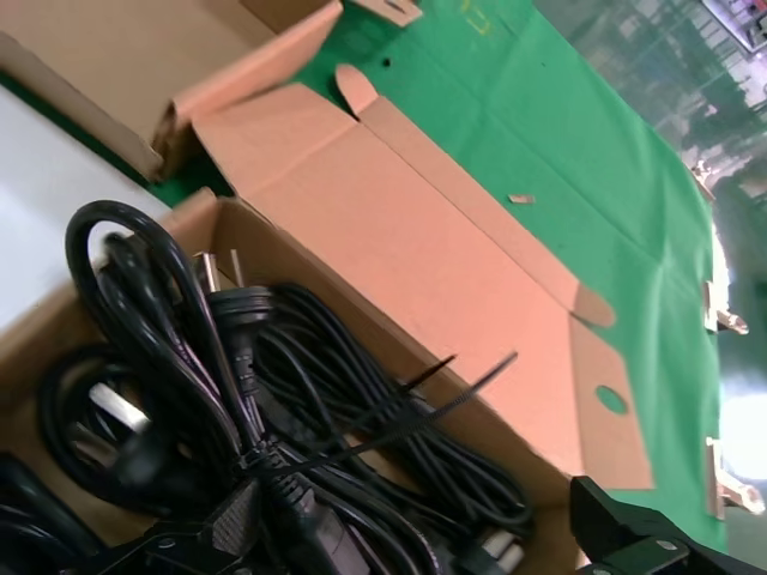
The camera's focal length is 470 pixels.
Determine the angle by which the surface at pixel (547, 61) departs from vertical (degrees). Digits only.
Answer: 90
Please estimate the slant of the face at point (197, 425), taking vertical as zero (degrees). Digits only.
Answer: 12
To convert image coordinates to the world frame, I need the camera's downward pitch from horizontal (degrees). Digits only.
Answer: 50
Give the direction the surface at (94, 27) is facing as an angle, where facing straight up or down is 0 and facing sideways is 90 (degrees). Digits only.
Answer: 1
